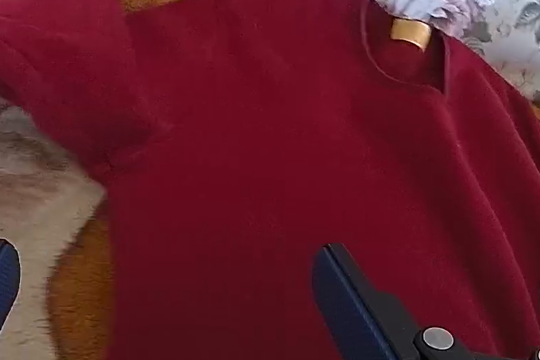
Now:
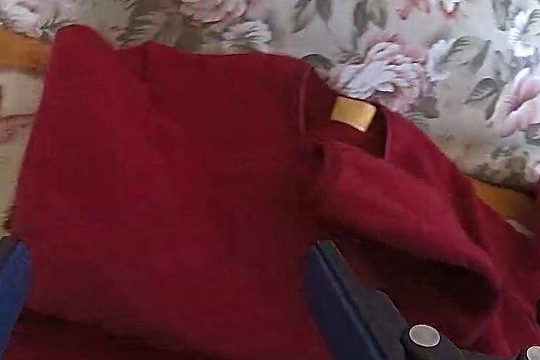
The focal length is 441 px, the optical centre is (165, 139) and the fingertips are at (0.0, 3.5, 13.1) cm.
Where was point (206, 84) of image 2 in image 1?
[277, 11]
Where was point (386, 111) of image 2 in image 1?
[443, 35]
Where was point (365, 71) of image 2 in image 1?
out of view
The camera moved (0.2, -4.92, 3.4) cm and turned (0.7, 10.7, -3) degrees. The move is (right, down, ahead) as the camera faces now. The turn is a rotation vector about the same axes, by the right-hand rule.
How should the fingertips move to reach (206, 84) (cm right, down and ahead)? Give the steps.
In image 1: (277, 11)
Lens distortion: too large to triangulate
Depth: about 26.9 cm
Right of the camera = (x - centre x) * depth / focal length = (206 - 165) * 26.9 / 441 = 2.5 cm
Down from the camera = (y - centre y) * depth / focal length = (84 - 139) * 26.9 / 441 = -3.4 cm
From the fingertips = (right, down, depth) - fingertips = (2.5, -3.4, 26.9) - (0.0, 3.5, 13.1) = (2.5, -6.9, 13.8) cm
Between the fingers? no
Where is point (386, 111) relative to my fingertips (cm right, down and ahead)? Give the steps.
In image 1: (443, 35)
Lens distortion: too large to triangulate
Depth: about 30.4 cm
Right of the camera: about 16.8 cm
Down from the camera: about -2.2 cm
From the fingertips = (right, down, depth) - fingertips = (16.8, -2.2, 30.4) - (0.0, 3.5, 13.1) = (16.8, -5.7, 17.3) cm
Between the fingers? no
